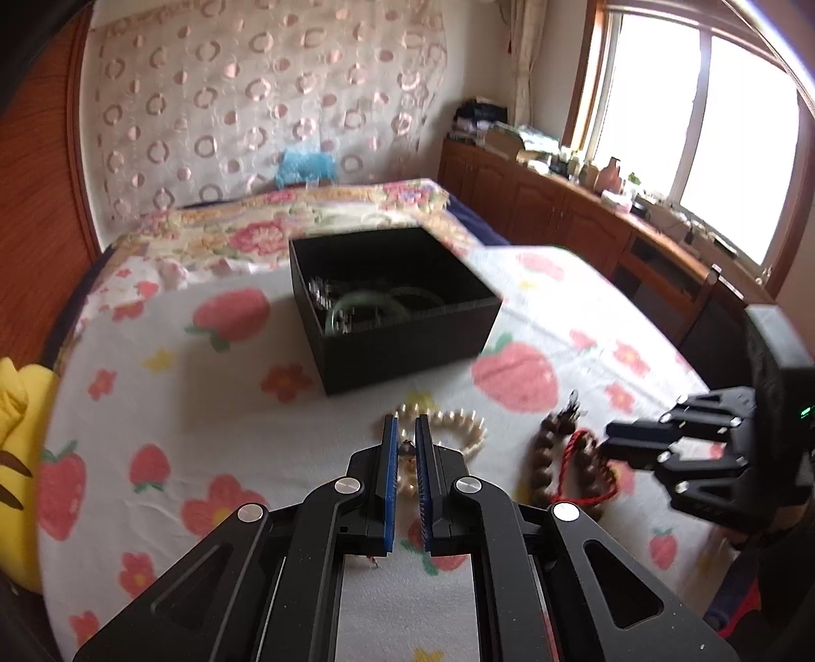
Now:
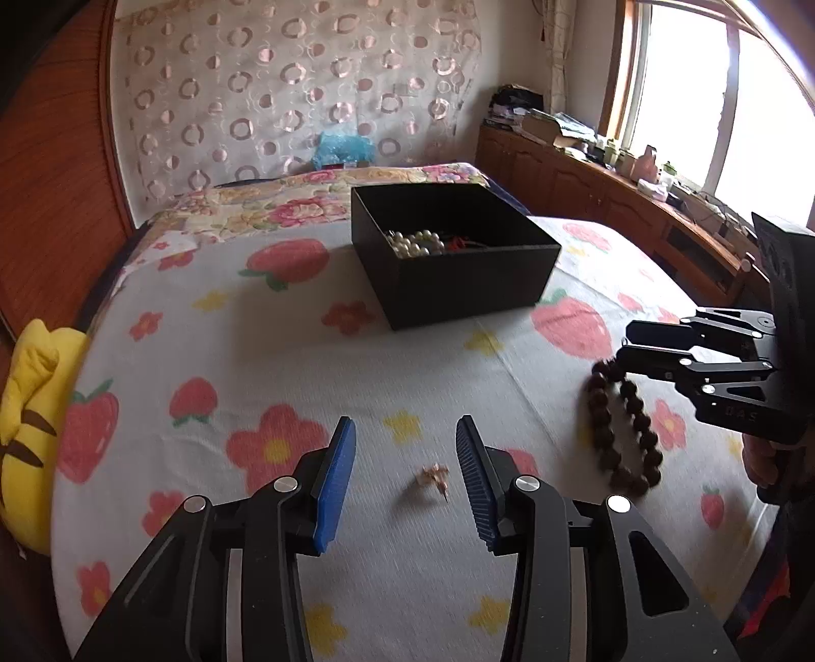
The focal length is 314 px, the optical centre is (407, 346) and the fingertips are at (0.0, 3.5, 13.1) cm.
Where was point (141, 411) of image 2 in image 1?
[105, 474]
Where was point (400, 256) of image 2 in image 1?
[325, 334]
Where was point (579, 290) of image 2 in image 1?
[527, 333]
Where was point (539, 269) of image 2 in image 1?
[478, 326]
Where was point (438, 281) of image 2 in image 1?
[366, 351]
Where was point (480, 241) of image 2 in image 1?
[424, 289]
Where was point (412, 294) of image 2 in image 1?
[340, 365]
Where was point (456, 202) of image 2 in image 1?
[400, 249]
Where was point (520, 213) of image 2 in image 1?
[464, 259]
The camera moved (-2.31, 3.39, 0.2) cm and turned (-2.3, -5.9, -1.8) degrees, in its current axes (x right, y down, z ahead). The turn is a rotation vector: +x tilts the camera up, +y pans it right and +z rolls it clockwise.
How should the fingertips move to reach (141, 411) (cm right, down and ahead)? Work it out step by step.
In image 1: (105, 474)
Lens distortion: too large to triangulate
Depth by eye ≈ 14.3 cm
Right of the camera ≈ -16.9 cm
Down from the camera ≈ 4.1 cm
Offset = (right, down, depth) − fingertips = (-16.9, 4.1, 14.3) − (0.0, 3.5, 13.1) = (-16.9, 0.6, 1.2) cm
Is that point where the fingertips would close? no
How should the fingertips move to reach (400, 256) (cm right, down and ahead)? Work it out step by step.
In image 1: (325, 334)
Lens distortion: small
With the camera's turn undone = (325, 334) rotated by (2.3, 5.9, 1.8) degrees = (359, 320)
Shift in y = 320 − 256 = 64 px
Pixels from centre = 320 − 346 = -26 px
Depth = (focal length × move down − pixels from centre × move ahead) / shift = (314 × 3.39 − (-26) × 0.2) / 64 = (1064.46 − (-5.2)) / 64 = 1069.66 / 64 = 16.7 cm
Right of the camera = (x − centre x) × depth / focal length = (400 − 407) × 16.7 / 314 = -0.4 cm
Down from the camera = (y − centre y) × depth / focal length = (256 − 346) × 16.7 / 314 = -4.8 cm
Offset = (right, down, depth) − fingertips = (-0.4, -4.8, 16.7) − (0.0, 3.5, 13.1) = (-0.4, -8.3, 3.6) cm
Is that point where the fingertips would close? no
